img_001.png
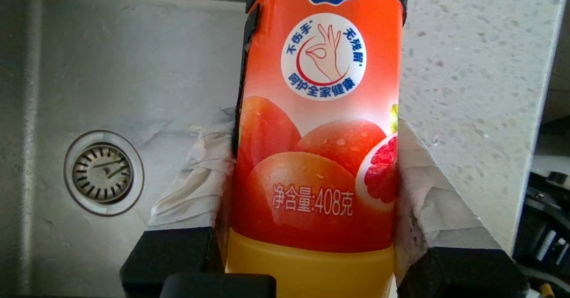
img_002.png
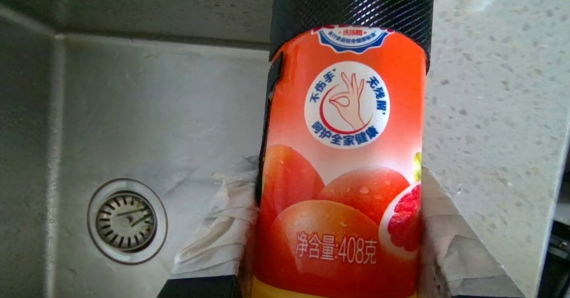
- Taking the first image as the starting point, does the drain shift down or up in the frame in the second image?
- Down.
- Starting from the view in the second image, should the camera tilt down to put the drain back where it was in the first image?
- Yes.
